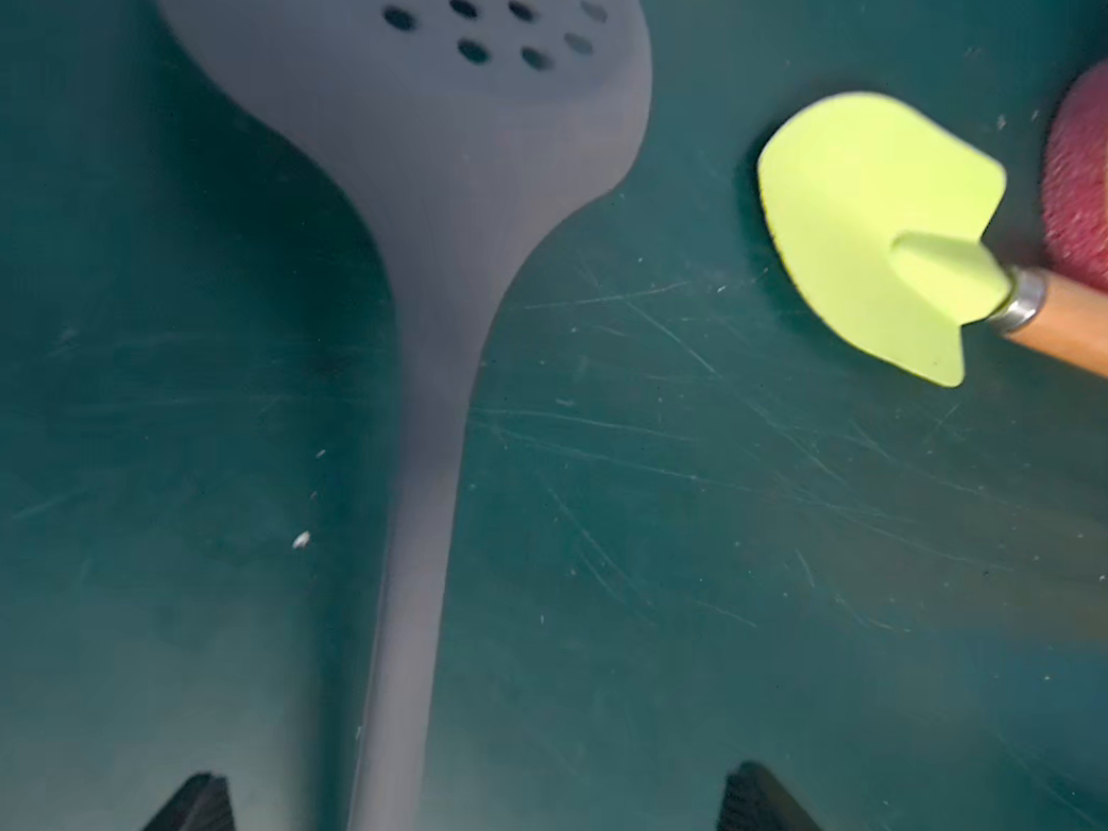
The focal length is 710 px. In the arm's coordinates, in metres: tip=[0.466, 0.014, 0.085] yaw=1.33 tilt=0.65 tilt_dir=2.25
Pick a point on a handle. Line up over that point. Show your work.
Handle: pixel (1057, 318)
Where the gripper would land: (341, 634)
Gap right in the picture ≈ 0.225 m
Gap up in the picture ≈ 0.073 m
Picture right, in the arm's axes = (cos(yaw), sin(yaw)) = (cos(1.33), sin(1.33)) = (0.238, 0.971)
Picture up, in the arm's axes = (-sin(yaw), cos(yaw)) = (-0.971, 0.238)
Move = gap right × picture right + gap up × picture up = 0.225 × (0.238, 0.971) + 0.073 × (-0.971, 0.238) = (-0.017, 0.236) m
Target = tip + move = (0.466, 0.014) + (-0.017, 0.236) = (0.449, 0.250) m
Length of the move = √((-0.017)² + 0.236²) = 0.237 m
Lined up before moving (within 0.02 m)? 0.237 ≥ 0.02, so no
